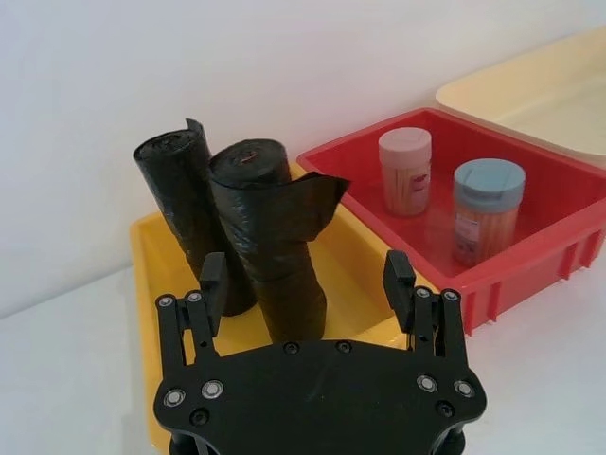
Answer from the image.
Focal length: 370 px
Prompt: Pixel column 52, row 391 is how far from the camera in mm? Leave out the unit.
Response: 307

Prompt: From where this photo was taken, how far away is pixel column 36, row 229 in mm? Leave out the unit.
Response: 377

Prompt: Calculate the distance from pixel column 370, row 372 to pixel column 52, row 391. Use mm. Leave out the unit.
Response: 318

